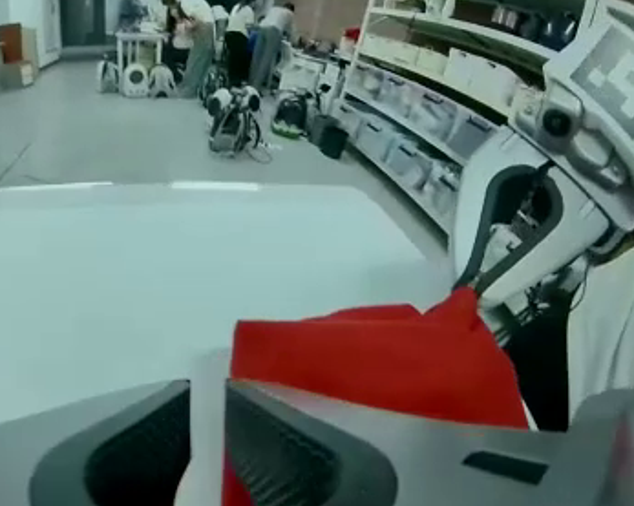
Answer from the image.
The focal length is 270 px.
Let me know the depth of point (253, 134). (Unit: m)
~2.20 metres

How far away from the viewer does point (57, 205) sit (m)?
~0.17 metres

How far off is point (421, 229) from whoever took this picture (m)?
~2.27 metres

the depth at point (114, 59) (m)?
~2.42 metres

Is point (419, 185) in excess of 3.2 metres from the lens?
no

